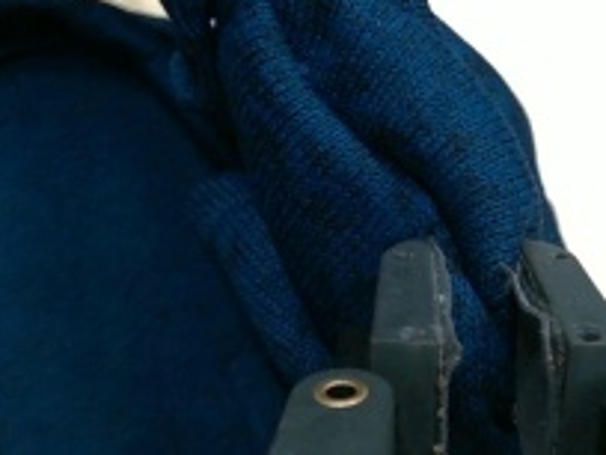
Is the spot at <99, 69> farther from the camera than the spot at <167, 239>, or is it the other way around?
spot at <99, 69>
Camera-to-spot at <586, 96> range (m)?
0.294
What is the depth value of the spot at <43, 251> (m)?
0.177
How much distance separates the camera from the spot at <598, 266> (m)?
0.225
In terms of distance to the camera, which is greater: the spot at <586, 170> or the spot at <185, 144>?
spot at <586, 170>
